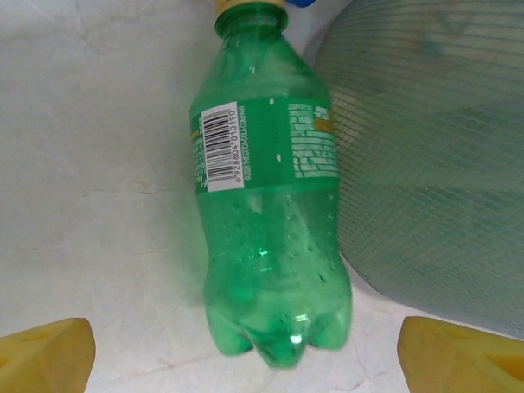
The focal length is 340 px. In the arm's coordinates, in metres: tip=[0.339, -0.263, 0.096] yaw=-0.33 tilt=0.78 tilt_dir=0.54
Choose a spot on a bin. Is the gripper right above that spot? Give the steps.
Bin: at (429, 155)
Where the gripper would land: (157, 301)
Error right in the image ≈ 0.069 m
Error up in the image ≈ 0.057 m
Image right, in the arm's axes = (cos(yaw), sin(yaw)) = (cos(-0.33), sin(-0.33)) = (0.946, -0.324)
Image up, in the arm's axes = (-sin(yaw), cos(yaw)) = (0.324, 0.946)
Move = error right × image right + error up × image up = 0.069 × (0.946, -0.324) + 0.057 × (0.324, 0.946) = (0.084, 0.032) m
New position = tip + move = (0.339, -0.263) + (0.084, 0.032) = (0.423, -0.231) m
Distance to move = √(0.084² + 0.032²) = 0.090 m
Lined up (within 0.02 m)? 0.090 ≥ 0.02, so no
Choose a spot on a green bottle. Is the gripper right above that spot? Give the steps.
Green bottle: at (269, 215)
Where the gripper would land: (157, 301)
Error right in the image ≈ 0.024 m
Error up in the image ≈ 0.036 m
Image right, in the arm's axes = (cos(yaw), sin(yaw)) = (cos(-0.33), sin(-0.33)) = (0.946, -0.324)
Image up, in the arm's axes = (-sin(yaw), cos(yaw)) = (0.324, 0.946)
Move = error right × image right + error up × image up = 0.024 × (0.946, -0.324) + 0.036 × (0.324, 0.946) = (0.034, 0.026) m
New position = tip + move = (0.339, -0.263) + (0.034, 0.026) = (0.373, -0.237) m
Distance to move = √(0.034² + 0.026²) = 0.043 m
Lined up (within 0.02 m)? 0.043 ≥ 0.02, so no
